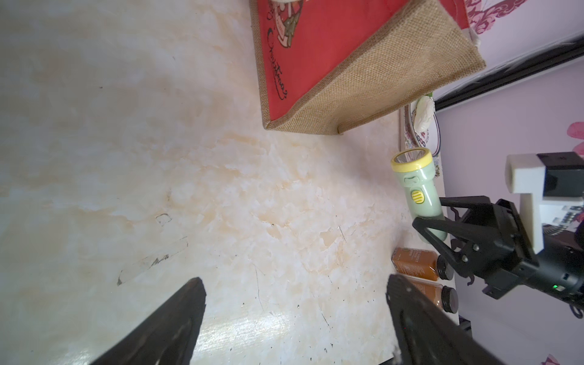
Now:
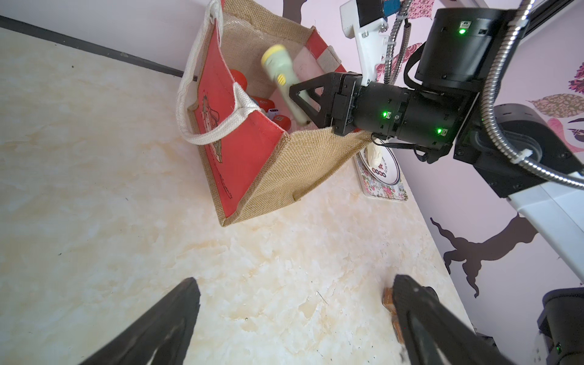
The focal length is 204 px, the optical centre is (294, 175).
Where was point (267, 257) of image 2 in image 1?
[301, 176]
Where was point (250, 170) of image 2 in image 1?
[332, 55]
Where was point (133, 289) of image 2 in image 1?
[172, 154]
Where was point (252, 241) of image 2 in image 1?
[290, 156]
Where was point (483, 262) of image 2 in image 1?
hidden
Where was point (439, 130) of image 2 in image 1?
moved
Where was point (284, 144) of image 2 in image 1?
[412, 8]
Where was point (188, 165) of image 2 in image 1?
[241, 49]
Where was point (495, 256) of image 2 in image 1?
hidden
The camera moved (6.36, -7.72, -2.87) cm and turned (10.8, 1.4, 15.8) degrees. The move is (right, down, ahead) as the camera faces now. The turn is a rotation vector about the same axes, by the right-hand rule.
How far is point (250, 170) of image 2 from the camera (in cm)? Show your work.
Match in image 1: (332, 55)
Lens distortion: small, but non-square pixels can throw off triangulation
Estimated depth ≈ 26.4 cm
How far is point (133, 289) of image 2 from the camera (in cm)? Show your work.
Match in image 1: (172, 154)
Lens distortion: small, but non-square pixels can throw off triangulation
Estimated depth ≈ 27.0 cm
